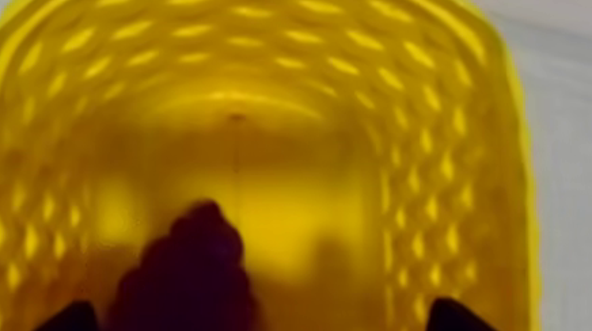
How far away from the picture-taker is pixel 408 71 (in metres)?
0.215

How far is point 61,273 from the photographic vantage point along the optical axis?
0.192 m

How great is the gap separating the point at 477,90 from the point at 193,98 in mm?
131

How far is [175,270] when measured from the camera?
23.4 cm

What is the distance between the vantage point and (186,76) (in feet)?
0.783

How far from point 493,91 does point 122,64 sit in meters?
0.145

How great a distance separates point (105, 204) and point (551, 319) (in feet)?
0.810

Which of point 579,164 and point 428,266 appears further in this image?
point 579,164

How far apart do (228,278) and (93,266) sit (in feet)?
0.206

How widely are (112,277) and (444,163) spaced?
15.4cm

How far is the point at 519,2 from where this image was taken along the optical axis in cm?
30.5

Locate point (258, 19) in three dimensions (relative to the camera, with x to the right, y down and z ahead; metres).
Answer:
(-0.015, -0.059, 0.207)

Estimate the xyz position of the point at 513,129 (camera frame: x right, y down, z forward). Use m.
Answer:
(0.075, -0.013, 0.172)

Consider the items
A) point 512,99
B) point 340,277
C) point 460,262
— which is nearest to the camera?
point 512,99

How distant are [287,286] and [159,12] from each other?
13.5 cm

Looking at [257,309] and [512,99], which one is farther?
[257,309]

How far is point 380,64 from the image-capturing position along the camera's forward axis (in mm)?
222

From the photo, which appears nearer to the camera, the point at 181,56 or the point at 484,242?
the point at 484,242

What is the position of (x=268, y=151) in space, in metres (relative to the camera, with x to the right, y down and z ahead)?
(-0.013, -0.007, 0.255)

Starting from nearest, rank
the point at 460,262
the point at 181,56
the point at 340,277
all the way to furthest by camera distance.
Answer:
the point at 460,262 < the point at 181,56 < the point at 340,277

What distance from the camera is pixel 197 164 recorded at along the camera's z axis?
24.7 centimetres

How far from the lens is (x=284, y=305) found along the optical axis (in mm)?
240

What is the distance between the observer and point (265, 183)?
0.823 ft
